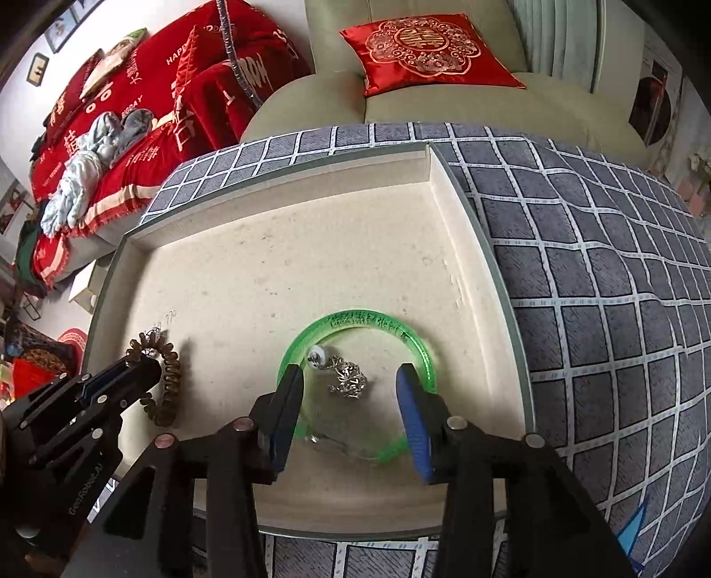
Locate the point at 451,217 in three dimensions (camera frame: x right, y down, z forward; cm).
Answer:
(6.3, -5.2, 15.2)

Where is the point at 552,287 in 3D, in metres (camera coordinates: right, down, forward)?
(0.124, -0.010, 0.132)

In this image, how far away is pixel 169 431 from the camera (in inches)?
5.37

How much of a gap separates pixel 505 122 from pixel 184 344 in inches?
22.74

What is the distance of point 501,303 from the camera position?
0.348 feet

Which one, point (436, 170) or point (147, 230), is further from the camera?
point (147, 230)

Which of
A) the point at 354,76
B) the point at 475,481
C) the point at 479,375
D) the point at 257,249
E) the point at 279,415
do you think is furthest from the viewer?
the point at 354,76

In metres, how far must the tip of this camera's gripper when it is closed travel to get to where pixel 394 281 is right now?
0.060

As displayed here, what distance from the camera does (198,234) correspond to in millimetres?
211

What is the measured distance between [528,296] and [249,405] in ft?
0.557

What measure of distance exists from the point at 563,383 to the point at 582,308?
0.051 m

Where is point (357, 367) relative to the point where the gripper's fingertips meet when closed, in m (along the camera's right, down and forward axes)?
(0.004, -0.005, 0.004)

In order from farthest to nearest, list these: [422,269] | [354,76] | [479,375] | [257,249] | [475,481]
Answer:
1. [354,76]
2. [257,249]
3. [422,269]
4. [479,375]
5. [475,481]

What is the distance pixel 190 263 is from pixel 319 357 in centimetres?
14.3

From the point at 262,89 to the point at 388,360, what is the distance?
37.53 inches

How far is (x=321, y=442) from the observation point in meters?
0.119

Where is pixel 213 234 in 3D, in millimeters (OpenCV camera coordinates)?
(-114, -59, 207)

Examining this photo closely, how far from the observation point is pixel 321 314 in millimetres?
153

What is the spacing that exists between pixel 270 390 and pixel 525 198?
0.218 metres

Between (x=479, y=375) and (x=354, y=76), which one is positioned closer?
(x=479, y=375)

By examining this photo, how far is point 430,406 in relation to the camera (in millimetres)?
87

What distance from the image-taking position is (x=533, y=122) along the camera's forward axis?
34.7cm

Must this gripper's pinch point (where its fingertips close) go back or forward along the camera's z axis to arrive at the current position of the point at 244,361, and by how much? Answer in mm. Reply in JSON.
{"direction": "forward", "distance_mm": 19}

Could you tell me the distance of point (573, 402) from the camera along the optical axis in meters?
0.102

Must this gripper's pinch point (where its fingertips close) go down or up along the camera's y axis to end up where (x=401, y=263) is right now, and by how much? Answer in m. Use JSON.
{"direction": "up", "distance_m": 0.060}

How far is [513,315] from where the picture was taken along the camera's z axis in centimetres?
10.0

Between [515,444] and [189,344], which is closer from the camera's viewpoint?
[515,444]
